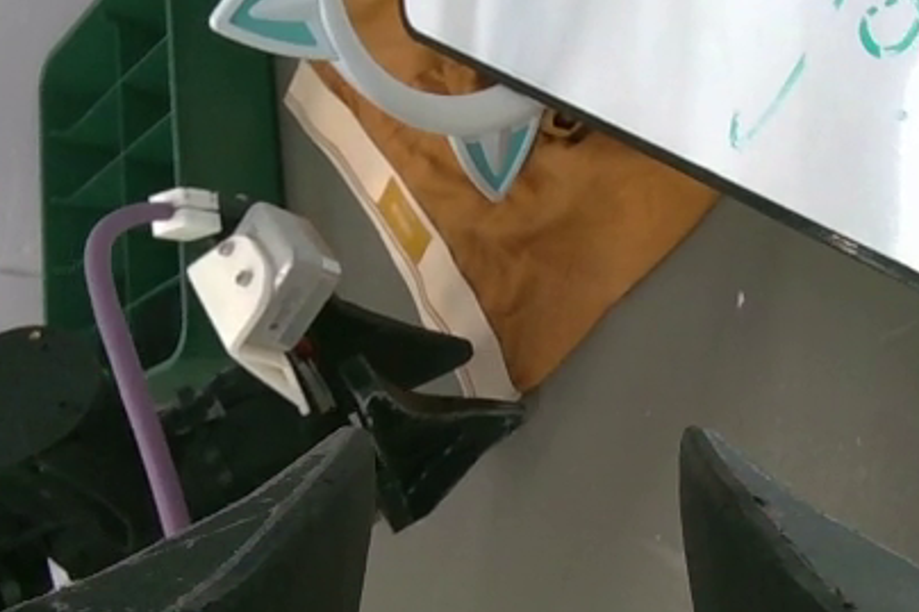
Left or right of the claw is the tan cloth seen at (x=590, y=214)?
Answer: My answer: right.
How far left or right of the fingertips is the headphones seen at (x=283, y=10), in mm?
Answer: That's 96 mm to the left.
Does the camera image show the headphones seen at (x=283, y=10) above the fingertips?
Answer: Yes.
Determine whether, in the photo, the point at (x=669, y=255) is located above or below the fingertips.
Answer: The point at (x=669, y=255) appears above the fingertips in the photo.
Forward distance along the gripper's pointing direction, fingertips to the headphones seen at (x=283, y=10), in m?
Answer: 0.229 m ahead.
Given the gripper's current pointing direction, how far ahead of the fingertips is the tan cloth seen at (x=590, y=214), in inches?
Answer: 9.2 in.
